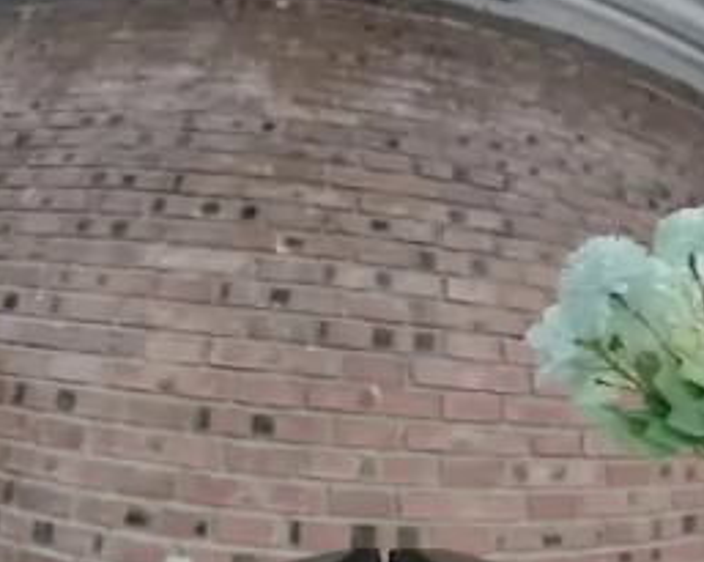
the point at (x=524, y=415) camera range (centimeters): 70.0
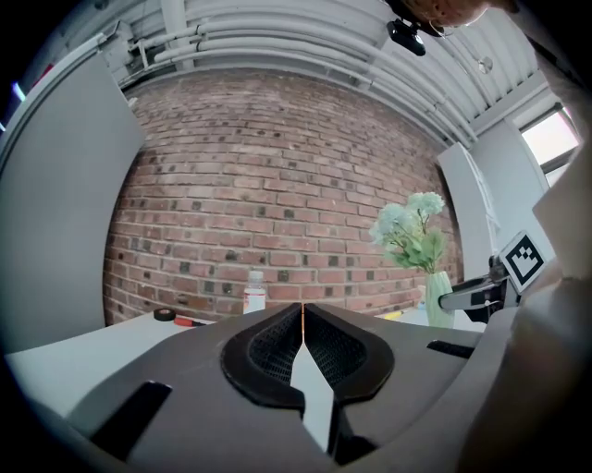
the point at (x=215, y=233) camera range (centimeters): 45.4
